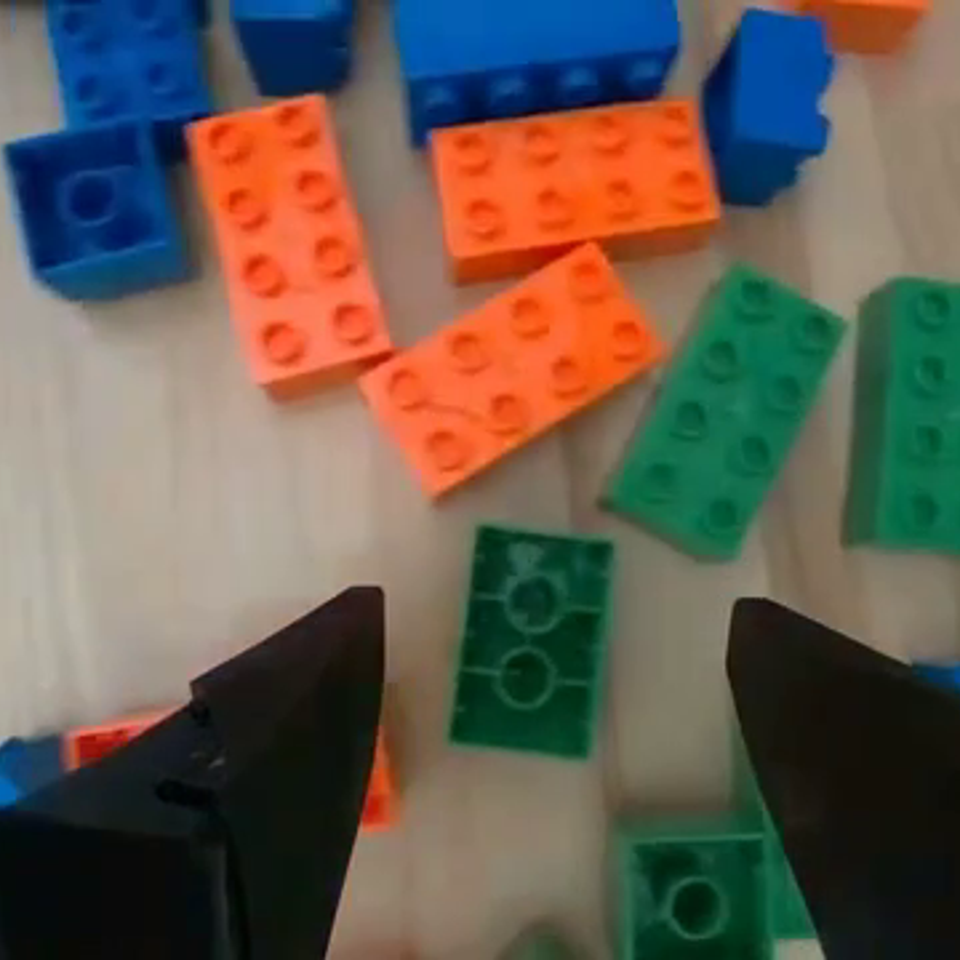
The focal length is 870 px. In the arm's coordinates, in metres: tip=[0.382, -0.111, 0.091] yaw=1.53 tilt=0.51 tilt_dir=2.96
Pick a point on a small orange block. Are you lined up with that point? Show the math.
Small orange block: at (572, 177)
Spot straight below the gripper: (514, 632)
Offset right in the image ≈ 0.014 m
Offset up in the image ≈ 0.102 m
Image right, in the arm's axes = (cos(yaw), sin(yaw)) = (cos(1.53), sin(1.53)) = (0.041, 0.999)
Image up, in the arm's axes = (-sin(yaw), cos(yaw)) = (-0.999, 0.041)
Move = offset right × image right + offset up × image up = 0.014 × (0.041, 0.999) + 0.102 × (-0.999, 0.041) = (-0.101, 0.018) m
Goal = tip + move = (0.382, -0.111) + (-0.101, 0.018) = (0.281, -0.093) m
Distance to move = √((-0.101)² + 0.018²) = 0.103 m
Lined up (within 0.02 m)? 0.103 ≥ 0.02, so no
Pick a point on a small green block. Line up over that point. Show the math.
Small green block: at (534, 630)
Spot straight below the gripper: (514, 632)
Offset right in the image ≈ 0.005 m
Offset up in the image ≈ 0.000 m
Image right, in the arm's axes = (cos(yaw), sin(yaw)) = (cos(1.53), sin(1.53)) = (0.041, 0.999)
Image up, in the arm's axes = (-sin(yaw), cos(yaw)) = (-0.999, 0.041)
Move = offset right × image right + offset up × image up = 0.005 × (0.041, 0.999) + 0.000 × (-0.999, 0.041) = (0.000, 0.005) m
Goal = tip + move = (0.382, -0.111) + (0.000, 0.005) = (0.382, -0.106) m
Distance to move = √(0.000² + 0.005²) = 0.005 m
Lined up before moving (within 0.02 m)? 0.005 < 0.02, so yes
